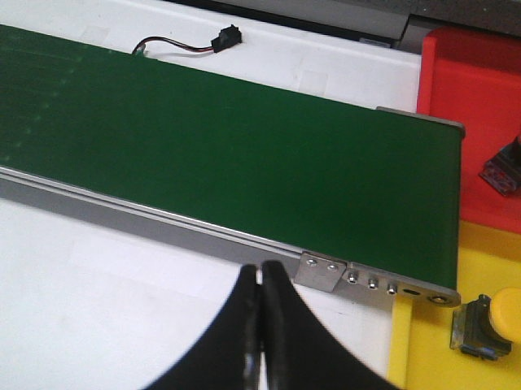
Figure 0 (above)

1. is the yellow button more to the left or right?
right
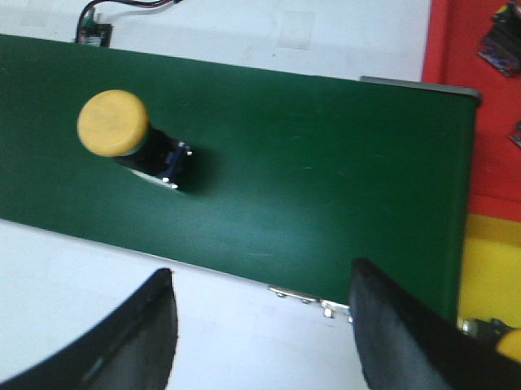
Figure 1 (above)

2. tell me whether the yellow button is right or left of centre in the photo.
left
